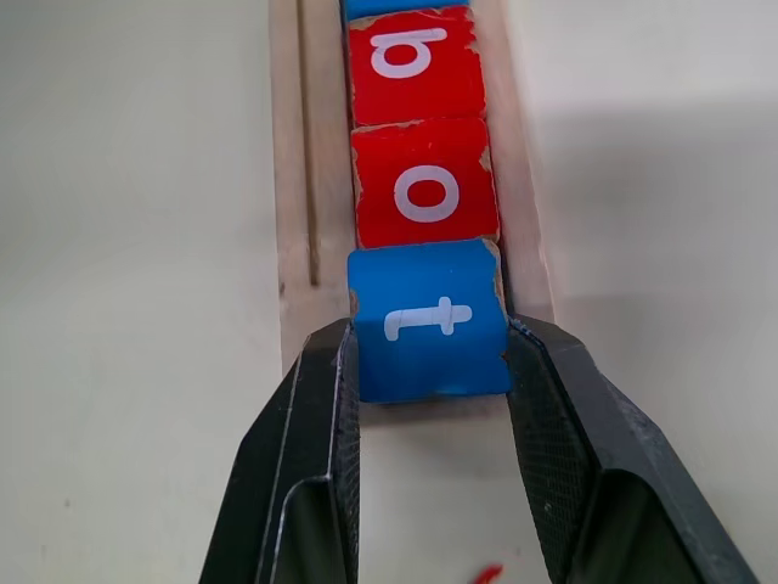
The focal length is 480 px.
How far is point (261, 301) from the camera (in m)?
0.113
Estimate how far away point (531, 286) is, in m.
0.106
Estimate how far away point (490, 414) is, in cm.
10.4
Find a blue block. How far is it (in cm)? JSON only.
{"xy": [430, 321], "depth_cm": 9.2}
